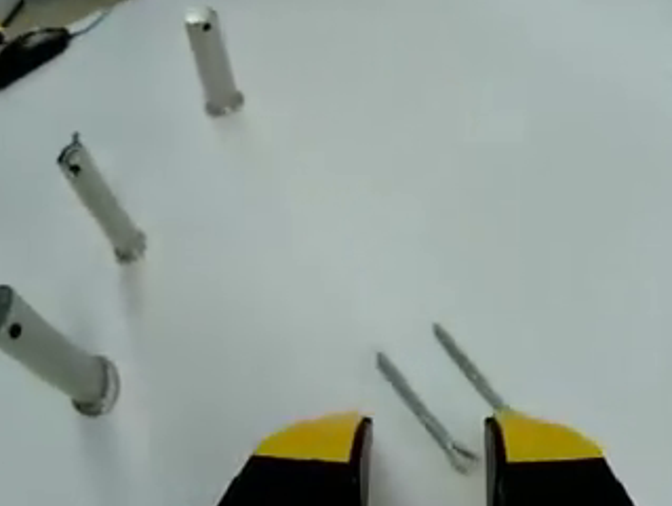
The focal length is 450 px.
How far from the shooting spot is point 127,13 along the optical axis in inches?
16.28

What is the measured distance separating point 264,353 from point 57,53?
0.430 metres

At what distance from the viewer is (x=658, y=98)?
0.233 m

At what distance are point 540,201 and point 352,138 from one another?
10.3 centimetres

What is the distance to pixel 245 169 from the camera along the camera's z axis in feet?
0.747

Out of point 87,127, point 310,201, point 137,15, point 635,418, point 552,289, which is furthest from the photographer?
point 137,15

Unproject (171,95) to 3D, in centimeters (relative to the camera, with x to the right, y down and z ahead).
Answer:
(-11.8, -10.5, 28.4)

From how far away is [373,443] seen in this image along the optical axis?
14.1 cm

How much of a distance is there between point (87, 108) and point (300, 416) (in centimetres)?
28.5

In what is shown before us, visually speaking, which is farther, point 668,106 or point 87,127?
point 87,127

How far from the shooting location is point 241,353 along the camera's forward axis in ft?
0.548

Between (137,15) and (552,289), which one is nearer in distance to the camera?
(552,289)

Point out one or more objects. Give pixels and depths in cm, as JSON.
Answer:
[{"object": "cotter pin", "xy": [413, 399], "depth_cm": 14.7}]

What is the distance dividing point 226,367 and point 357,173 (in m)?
0.110

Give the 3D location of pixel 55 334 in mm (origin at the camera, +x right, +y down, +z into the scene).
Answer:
(-101, 30, 135)

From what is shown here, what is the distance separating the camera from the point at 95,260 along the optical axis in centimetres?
20.4

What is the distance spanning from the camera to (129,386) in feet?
0.534

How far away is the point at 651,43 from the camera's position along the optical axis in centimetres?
27.9
